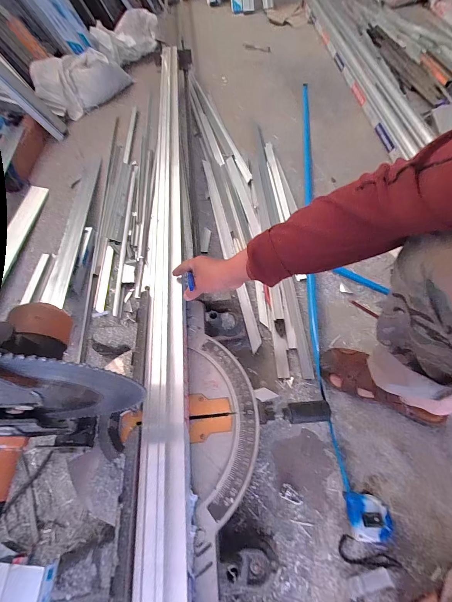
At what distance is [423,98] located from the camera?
1.117 m

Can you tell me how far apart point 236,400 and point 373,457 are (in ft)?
1.040

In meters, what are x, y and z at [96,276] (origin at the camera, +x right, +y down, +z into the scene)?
(-0.382, -0.072, 0.801)

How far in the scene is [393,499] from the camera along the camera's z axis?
511 mm

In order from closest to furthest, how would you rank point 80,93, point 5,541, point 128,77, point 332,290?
point 5,541 → point 332,290 → point 80,93 → point 128,77

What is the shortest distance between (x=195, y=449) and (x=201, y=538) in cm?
11.4

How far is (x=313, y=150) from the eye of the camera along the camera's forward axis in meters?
1.080

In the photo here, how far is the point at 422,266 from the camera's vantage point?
0.275m

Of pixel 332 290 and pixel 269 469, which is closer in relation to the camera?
pixel 269 469

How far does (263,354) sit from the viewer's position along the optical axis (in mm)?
674

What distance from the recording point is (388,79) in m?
1.225

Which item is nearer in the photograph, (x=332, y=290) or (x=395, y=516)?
(x=395, y=516)

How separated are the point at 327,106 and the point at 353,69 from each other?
1.080ft

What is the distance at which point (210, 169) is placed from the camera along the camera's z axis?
102.5cm

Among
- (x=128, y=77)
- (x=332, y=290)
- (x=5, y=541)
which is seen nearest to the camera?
(x=5, y=541)

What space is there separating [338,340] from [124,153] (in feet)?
3.594

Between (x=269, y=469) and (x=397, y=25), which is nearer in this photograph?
(x=269, y=469)

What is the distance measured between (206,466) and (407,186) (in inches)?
18.20

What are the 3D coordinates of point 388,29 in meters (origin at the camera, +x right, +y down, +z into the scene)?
(0.912, -1.521, 1.524)

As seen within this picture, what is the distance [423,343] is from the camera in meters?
0.343

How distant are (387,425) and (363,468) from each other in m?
0.102

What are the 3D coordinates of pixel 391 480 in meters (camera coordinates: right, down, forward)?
(0.320, 0.347, 0.528)

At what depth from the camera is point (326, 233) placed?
0.340 meters
